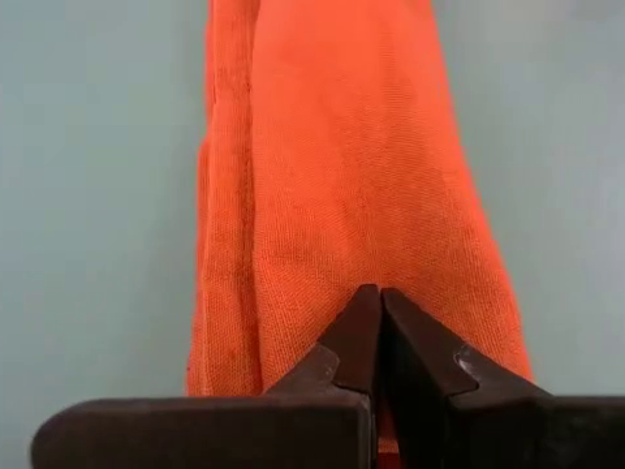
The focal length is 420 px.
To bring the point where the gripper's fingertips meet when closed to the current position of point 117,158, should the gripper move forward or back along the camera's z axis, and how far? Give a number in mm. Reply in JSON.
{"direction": "forward", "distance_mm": 27}

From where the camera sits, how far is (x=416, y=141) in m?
0.11

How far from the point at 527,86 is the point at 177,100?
0.399 feet

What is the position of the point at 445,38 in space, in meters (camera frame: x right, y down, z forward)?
(0.048, -0.071, 0.149)

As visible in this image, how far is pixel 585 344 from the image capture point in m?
0.12

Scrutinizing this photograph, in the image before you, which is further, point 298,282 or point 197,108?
point 197,108

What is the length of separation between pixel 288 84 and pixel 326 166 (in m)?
0.03

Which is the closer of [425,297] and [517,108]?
[425,297]

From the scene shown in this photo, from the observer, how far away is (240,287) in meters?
0.11

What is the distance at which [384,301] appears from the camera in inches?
3.84

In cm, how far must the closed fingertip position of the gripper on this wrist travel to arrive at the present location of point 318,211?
3.0

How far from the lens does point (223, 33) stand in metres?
0.13

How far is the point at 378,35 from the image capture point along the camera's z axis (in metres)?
0.12

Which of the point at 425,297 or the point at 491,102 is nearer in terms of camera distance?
the point at 425,297

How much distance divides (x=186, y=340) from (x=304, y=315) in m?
0.04

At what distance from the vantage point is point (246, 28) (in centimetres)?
13.5

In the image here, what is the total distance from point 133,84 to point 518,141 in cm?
13.1

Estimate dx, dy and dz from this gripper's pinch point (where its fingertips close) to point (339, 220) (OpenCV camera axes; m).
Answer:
(-0.010, -0.023, 0.001)

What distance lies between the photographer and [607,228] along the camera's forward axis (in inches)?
5.12

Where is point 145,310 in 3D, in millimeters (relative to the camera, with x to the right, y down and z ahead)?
(-47, 21, 121)

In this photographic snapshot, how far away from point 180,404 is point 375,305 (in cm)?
6.4

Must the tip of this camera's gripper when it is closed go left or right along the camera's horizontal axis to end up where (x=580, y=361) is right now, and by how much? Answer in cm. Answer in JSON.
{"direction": "right", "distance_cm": 6.1}

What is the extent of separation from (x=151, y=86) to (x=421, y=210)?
9.9 centimetres

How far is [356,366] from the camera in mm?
67

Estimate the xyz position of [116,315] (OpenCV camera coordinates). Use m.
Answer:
(-0.054, 0.023, 0.120)
